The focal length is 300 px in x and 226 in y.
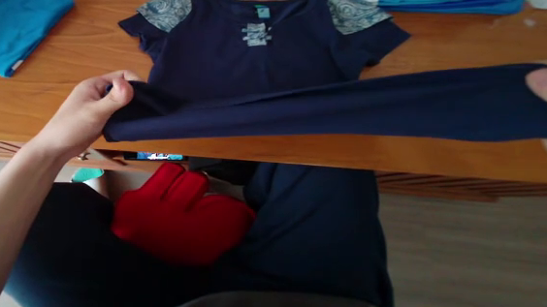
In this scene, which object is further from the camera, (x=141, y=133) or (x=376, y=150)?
(x=376, y=150)

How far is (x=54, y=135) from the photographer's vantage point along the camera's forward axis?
0.23 metres

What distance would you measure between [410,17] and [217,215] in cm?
56.9

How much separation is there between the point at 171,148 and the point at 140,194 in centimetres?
29.6

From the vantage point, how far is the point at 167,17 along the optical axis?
45.3 centimetres

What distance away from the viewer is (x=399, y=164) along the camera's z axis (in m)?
0.49

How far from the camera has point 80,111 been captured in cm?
23.1

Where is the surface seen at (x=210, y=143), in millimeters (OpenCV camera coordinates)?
(-80, -14, 410)

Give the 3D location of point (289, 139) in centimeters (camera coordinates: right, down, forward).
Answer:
(1.9, -2.4, 42.6)

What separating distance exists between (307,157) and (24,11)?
57.2cm

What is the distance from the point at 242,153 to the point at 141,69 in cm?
23.1

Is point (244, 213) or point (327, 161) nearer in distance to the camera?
point (327, 161)

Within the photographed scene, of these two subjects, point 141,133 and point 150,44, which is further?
point 150,44

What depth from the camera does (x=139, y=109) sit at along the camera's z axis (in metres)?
0.25

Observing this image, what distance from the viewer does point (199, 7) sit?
0.47m

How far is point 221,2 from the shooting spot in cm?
48.9

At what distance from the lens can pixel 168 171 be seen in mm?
686

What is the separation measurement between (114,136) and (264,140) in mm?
210

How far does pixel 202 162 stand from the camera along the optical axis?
70.3cm

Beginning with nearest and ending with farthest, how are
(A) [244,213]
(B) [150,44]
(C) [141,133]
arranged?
(C) [141,133] < (B) [150,44] < (A) [244,213]

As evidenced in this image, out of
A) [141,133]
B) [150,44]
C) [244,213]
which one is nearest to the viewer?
[141,133]

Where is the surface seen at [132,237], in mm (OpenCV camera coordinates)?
(-257, 213, 578)

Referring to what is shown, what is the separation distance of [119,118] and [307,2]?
1.526 ft
